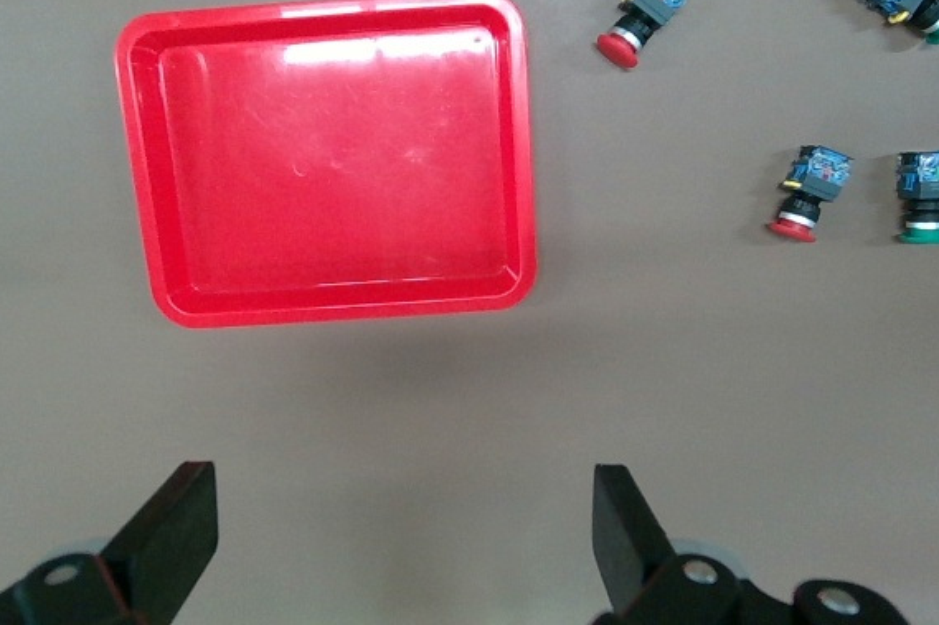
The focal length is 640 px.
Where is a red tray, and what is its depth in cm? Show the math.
Location: (330, 150)
Opposite edges: (134, 174), (530, 145)
Apparent span = sqrt((530 - 134)^2 + (174 - 145)^2) = 397 px
Physical span ≈ 32.8 cm
Depth = focal length * physical span / apparent span = 640 * 32.8 / 397 = 52.9 cm
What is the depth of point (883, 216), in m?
0.56
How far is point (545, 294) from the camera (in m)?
0.57
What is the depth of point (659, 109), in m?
0.54
